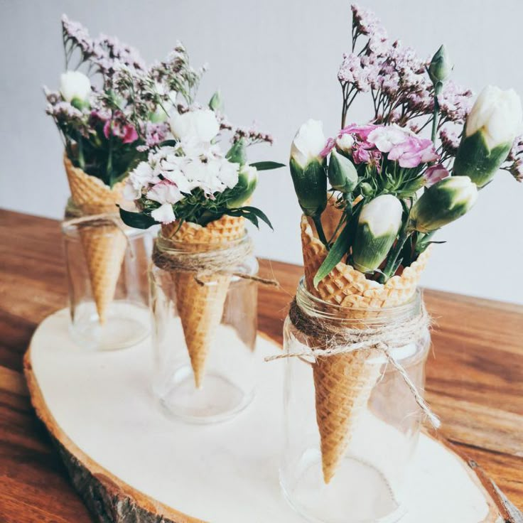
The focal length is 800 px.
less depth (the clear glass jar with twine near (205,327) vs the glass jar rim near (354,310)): the glass jar rim
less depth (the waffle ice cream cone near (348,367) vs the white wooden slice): the waffle ice cream cone
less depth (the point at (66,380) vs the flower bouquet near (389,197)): the flower bouquet near (389,197)
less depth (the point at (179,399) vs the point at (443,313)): the point at (179,399)
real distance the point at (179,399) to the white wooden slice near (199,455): 0.07 metres
